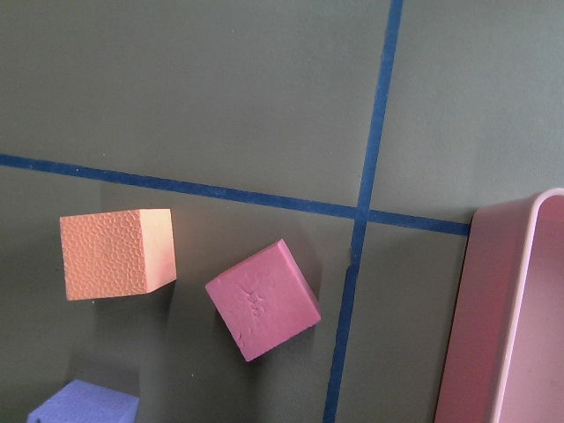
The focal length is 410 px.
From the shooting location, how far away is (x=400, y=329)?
1.099 ft

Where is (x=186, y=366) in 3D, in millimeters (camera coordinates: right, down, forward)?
(-82, 133, 347)

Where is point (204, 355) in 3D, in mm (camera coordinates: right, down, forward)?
(-67, 123, 346)

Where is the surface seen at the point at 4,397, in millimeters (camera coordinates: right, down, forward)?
(-246, 166, 357)

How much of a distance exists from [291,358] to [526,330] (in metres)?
0.191

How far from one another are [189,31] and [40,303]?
267 millimetres

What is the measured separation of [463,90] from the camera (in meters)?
0.329

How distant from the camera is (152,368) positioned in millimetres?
349

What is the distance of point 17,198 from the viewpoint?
0.353 metres

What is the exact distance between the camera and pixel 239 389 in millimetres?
344

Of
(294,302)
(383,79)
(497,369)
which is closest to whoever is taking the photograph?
(497,369)

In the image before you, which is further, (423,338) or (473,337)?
(423,338)

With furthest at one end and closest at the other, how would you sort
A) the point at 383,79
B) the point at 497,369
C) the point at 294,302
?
the point at 383,79 → the point at 294,302 → the point at 497,369

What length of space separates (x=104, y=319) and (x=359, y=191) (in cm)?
24.3

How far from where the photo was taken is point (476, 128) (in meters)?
0.329

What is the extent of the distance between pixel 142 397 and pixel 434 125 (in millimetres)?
335

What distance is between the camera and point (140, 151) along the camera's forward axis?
346mm

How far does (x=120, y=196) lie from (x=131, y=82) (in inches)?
3.82

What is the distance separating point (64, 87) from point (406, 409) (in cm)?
39.6

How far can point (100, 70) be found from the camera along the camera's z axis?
0.347m

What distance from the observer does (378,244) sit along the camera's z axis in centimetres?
33.5

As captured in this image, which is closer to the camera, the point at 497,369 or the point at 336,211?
the point at 497,369

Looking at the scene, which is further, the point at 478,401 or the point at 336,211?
the point at 336,211
